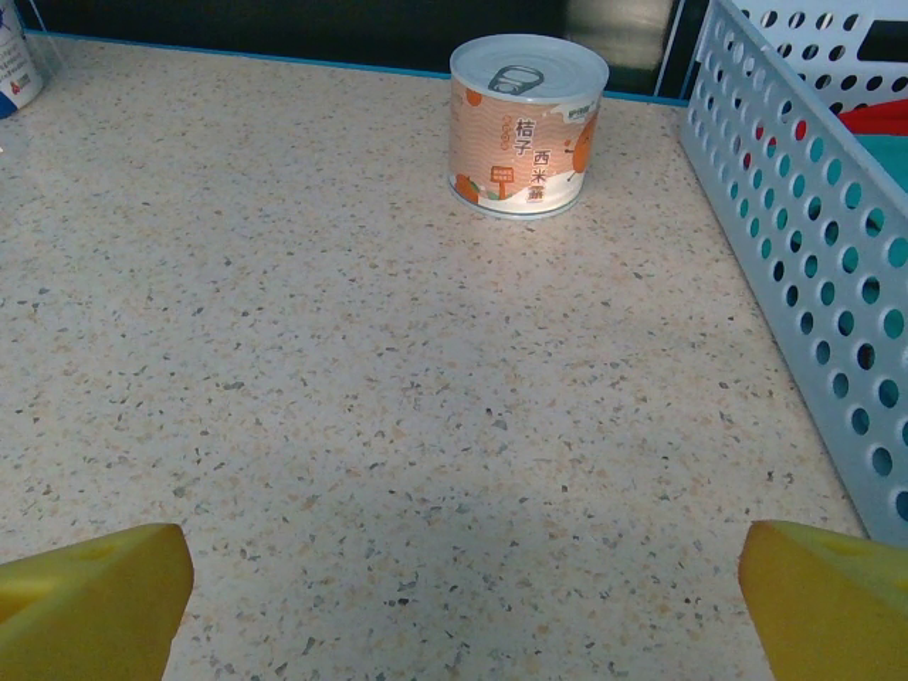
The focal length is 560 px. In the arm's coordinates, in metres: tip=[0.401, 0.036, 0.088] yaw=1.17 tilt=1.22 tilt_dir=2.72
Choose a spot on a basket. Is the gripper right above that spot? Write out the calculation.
Basket: at (812, 213)
Where the gripper would land: (451, 669)
Offset right in the image ≈ 0.137 m
Offset up in the image ≈ 0.143 m
Image right, in the arm's axes = (cos(yaw), sin(yaw)) = (cos(1.17), sin(1.17)) = (0.390, 0.921)
Image up, in the arm's axes = (-sin(yaw), cos(yaw)) = (-0.921, 0.390)
Move = offset right × image right + offset up × image up = 0.137 × (0.390, 0.921) + 0.143 × (-0.921, 0.390) = (-0.078, 0.182) m
New position = tip + move = (0.401, 0.036) + (-0.078, 0.182) = (0.323, 0.218) m
Distance to move = √((-0.078)² + 0.182²) = 0.198 m
Lined up (within 0.02 m)? 0.198 ≥ 0.02, so no
